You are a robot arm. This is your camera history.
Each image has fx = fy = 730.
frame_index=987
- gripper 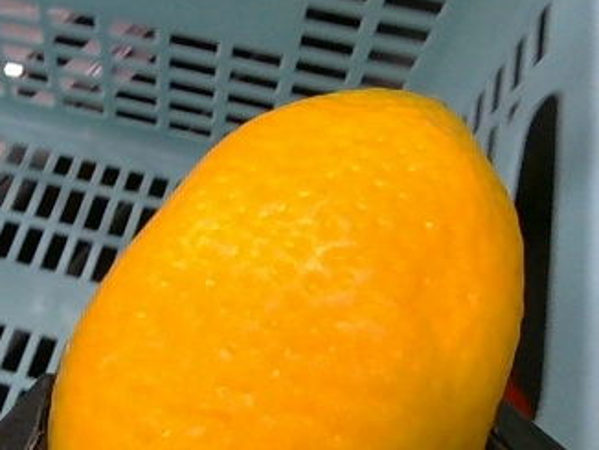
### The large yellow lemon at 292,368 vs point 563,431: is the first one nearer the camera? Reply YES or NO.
YES

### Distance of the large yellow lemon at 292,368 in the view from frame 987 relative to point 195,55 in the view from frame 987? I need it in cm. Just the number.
29.2

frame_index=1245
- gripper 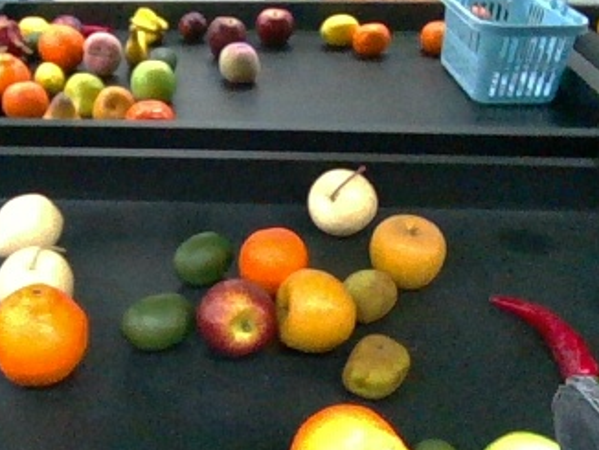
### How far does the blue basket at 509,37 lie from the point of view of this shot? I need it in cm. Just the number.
144.8

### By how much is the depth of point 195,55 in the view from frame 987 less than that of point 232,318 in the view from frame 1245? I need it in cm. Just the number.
39.7

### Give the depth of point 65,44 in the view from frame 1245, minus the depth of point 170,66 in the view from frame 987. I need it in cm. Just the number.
121.2

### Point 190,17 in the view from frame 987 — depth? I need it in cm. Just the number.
32.3

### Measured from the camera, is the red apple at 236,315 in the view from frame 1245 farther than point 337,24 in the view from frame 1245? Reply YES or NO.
NO

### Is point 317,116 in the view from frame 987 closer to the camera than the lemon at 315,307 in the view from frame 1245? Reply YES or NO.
YES

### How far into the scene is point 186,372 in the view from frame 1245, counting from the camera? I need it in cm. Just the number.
73.3

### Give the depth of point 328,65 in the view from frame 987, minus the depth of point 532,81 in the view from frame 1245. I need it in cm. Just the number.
-116.9

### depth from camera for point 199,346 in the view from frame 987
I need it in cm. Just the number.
7.1

